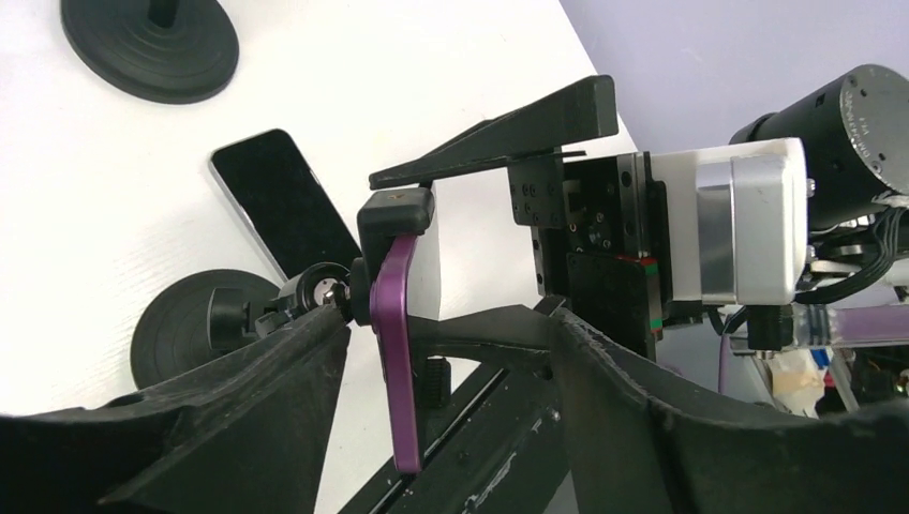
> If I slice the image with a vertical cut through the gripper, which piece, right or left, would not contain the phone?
right
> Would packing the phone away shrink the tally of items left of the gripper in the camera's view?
yes
